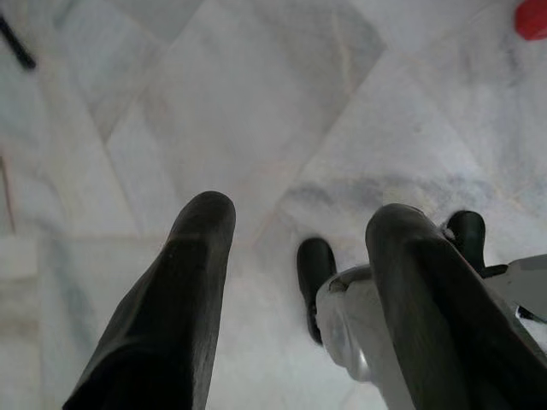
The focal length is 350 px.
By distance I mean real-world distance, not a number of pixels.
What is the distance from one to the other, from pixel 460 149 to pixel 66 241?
75.5 cm

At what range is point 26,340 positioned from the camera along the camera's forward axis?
65.5cm

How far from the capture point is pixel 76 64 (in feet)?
2.108

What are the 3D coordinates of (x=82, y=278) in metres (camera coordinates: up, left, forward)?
(-0.134, 0.364, 0.654)

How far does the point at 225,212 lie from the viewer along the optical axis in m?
0.097

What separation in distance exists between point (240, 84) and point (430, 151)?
372mm

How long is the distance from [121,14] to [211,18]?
16.6cm

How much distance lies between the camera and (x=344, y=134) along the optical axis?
2.110 feet

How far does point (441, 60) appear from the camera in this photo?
64.0cm

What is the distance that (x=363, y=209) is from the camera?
647 millimetres

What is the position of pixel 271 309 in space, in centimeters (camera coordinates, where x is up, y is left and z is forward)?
(-19.0, 0.9, 65.1)

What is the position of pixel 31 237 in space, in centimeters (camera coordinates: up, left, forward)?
(-5.6, 45.9, 65.0)

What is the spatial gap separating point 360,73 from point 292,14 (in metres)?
0.167

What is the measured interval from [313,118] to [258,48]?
16.5 cm

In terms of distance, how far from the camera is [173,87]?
64.5 cm

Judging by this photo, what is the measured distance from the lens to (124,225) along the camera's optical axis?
652 mm

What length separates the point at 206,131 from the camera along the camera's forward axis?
2.123 ft

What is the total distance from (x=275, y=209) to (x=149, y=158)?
0.254 metres
